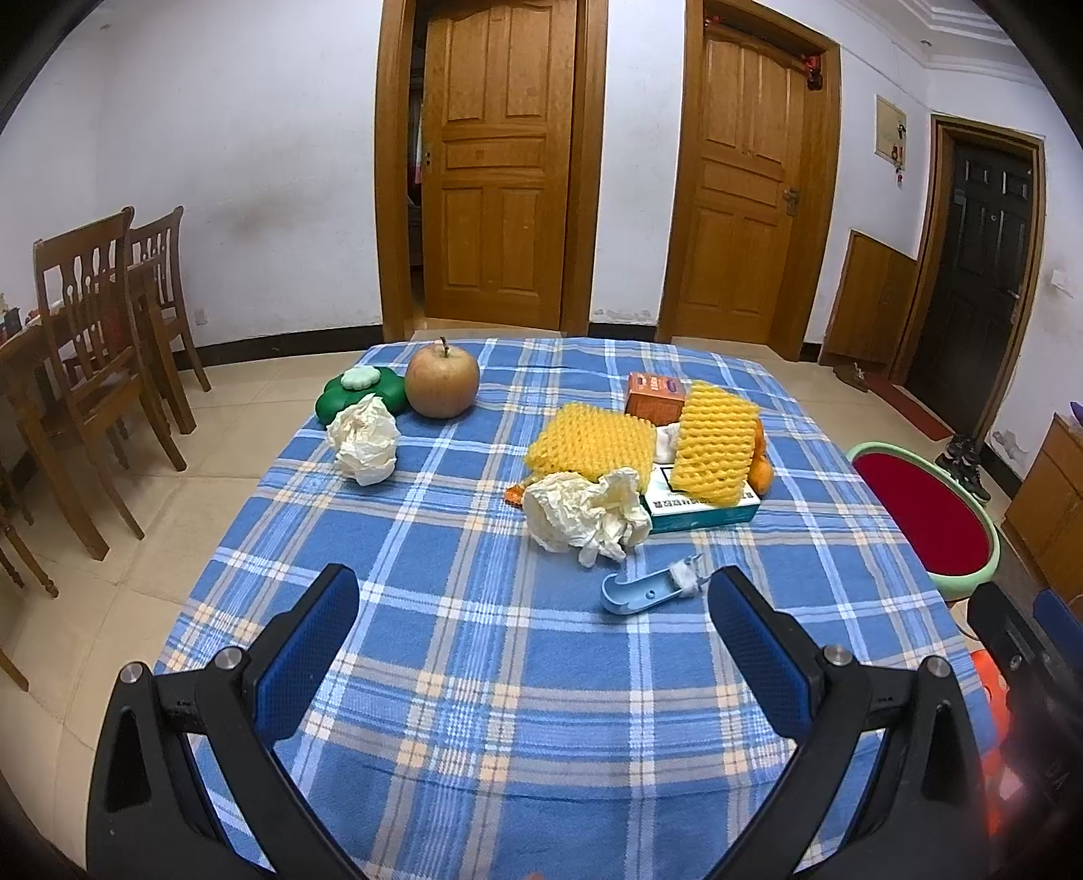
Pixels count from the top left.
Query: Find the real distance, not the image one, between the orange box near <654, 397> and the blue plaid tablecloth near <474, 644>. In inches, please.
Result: approx. 9.5 in
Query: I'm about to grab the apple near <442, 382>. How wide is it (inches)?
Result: approx. 2.6 in
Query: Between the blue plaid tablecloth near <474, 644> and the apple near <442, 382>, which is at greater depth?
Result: the apple
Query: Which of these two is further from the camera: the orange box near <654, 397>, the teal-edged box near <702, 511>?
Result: the orange box
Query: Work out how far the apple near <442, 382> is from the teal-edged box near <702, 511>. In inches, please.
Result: approx. 9.0 in
